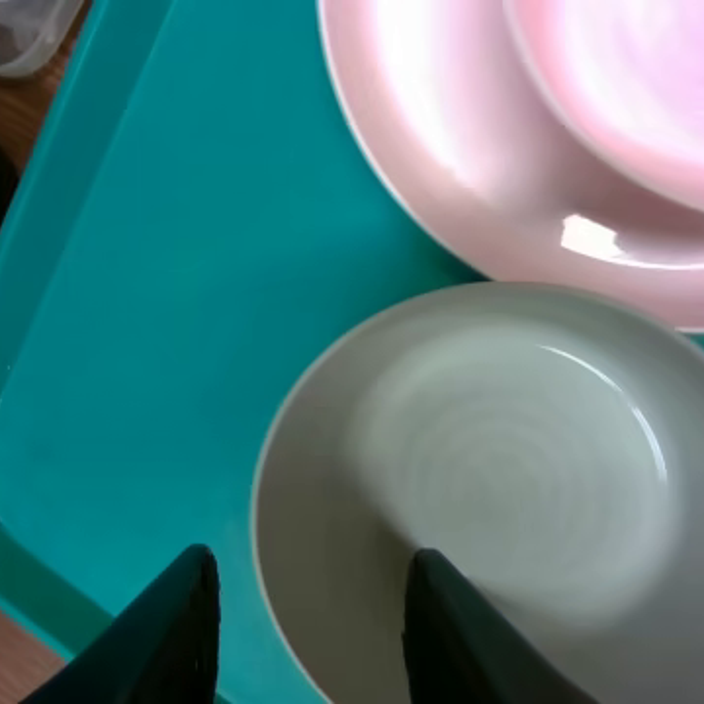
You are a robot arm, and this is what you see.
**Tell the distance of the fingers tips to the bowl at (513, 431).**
Approx. 0.10 metres.

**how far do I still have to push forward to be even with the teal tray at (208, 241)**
Approx. 0.13 metres.

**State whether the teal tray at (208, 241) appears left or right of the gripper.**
Left.

